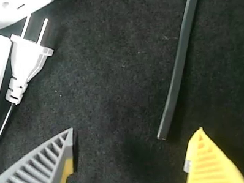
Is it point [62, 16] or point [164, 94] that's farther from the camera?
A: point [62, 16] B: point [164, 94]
A
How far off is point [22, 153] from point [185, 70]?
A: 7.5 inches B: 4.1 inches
B
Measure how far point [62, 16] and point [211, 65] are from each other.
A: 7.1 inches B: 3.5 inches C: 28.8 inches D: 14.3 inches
B
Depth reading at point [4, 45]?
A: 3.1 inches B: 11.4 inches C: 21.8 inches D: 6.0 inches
D
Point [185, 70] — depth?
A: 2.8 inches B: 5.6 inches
B
